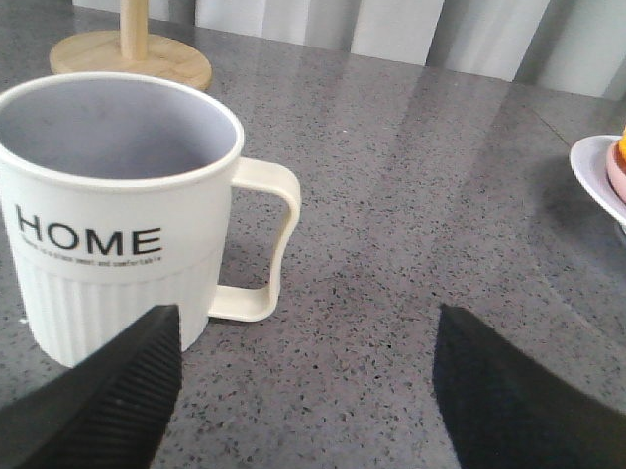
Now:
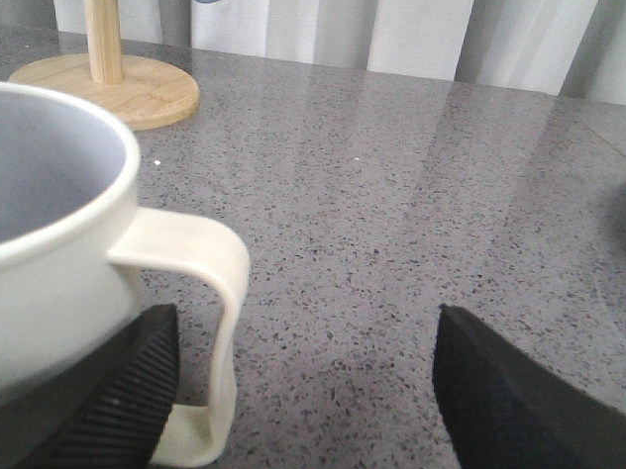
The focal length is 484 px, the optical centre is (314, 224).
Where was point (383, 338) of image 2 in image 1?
[367, 259]
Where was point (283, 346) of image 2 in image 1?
[299, 262]
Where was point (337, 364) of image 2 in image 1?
[336, 274]
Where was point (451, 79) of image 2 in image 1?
[422, 64]
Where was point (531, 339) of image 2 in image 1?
[470, 264]
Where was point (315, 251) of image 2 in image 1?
[316, 201]
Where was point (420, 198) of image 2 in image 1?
[395, 164]
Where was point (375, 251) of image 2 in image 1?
[361, 202]
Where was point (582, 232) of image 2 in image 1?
[516, 193]
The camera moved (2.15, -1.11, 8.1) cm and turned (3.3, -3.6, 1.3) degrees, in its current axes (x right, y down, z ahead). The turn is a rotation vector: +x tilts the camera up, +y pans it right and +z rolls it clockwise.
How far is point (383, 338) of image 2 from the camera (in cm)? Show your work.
Same point in image 1: (367, 259)
Lens distortion: small
Corrected for the turn = (367, 259) rotated by (-3.3, 3.6, -1.3) degrees = (400, 286)
Parallax in y = 286 − 338 = -52 px
Pixels from centre = 286 − 224 = 62 px
Depth = (focal length × move down − pixels from centre × move ahead) / parallax = (484 × (-1.11) − 62 × 8.1) / (-52) = (-537.24 − 502.2) / (-52) = -1039.44 / (-52) = 20.0 cm
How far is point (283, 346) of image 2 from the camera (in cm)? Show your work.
Same point in image 1: (299, 262)
Lens distortion: small
Corrected for the turn = (299, 262) rotated by (-3.3, 3.6, -1.3) degrees = (331, 290)
Parallax in y = 290 − 346 = -56 px
Pixels from centre = 290 − 224 = 66 px
Depth = (focal length × move down − pixels from centre × move ahead) / parallax = (484 × (-1.11) − 66 × 8.1) / (-56) = (-537.24 − 534.6) / (-56) = -1071.84 / (-56) = 19.1 cm
